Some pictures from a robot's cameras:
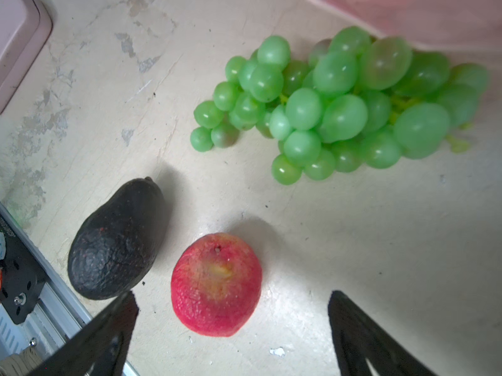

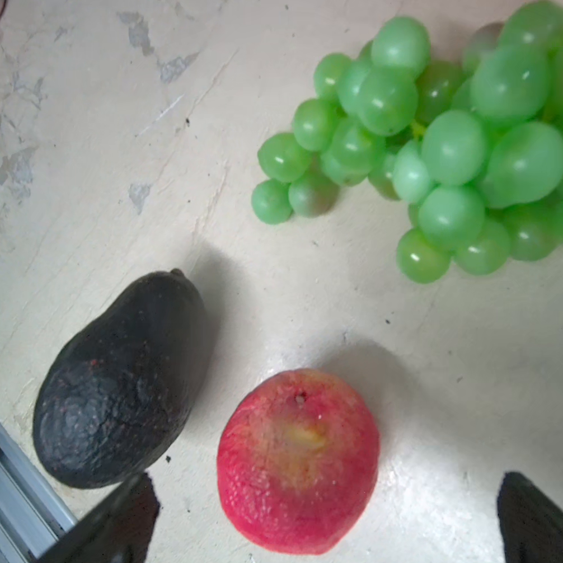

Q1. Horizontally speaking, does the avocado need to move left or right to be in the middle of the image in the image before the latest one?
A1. right

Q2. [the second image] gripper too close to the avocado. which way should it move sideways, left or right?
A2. right

